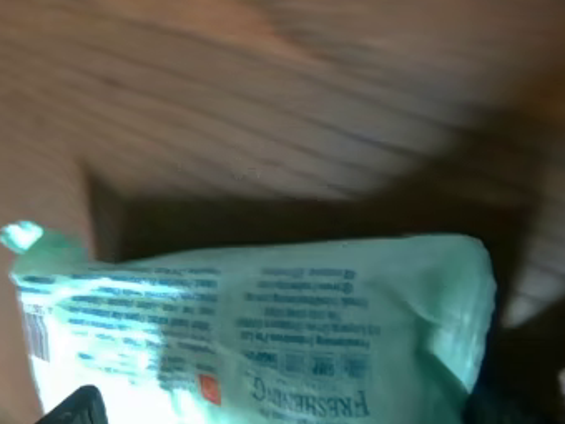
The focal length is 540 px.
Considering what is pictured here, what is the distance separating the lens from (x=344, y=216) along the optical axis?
10.1 centimetres

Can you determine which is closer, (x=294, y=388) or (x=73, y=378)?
(x=294, y=388)

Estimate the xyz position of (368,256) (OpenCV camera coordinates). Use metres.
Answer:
(0.013, 0.007, 0.084)

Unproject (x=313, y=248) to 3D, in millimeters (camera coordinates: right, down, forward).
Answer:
(5, 6, 90)

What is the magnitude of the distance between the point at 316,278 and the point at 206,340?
0.025m

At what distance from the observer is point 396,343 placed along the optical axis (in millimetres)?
81

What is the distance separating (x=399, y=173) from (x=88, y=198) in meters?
0.095

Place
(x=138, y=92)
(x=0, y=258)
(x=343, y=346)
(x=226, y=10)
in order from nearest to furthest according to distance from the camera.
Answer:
1. (x=343, y=346)
2. (x=226, y=10)
3. (x=138, y=92)
4. (x=0, y=258)

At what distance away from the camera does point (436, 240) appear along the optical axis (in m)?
0.084

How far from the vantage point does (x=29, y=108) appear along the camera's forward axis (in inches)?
6.20

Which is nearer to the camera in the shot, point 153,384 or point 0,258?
point 153,384

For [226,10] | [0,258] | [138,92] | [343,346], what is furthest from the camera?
[0,258]

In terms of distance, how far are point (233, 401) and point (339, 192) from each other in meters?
0.042

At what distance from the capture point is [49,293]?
0.388 feet

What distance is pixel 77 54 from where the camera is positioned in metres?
0.135

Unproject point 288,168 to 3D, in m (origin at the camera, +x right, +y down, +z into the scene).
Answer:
(0.001, -0.008, 0.105)

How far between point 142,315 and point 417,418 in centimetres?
5.4

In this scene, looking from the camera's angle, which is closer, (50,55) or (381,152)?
(381,152)

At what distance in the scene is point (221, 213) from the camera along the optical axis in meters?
0.120

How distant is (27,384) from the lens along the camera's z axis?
22.1cm

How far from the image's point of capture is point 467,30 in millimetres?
79

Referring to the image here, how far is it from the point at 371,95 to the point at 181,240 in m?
0.062

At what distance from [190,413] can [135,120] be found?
69 millimetres
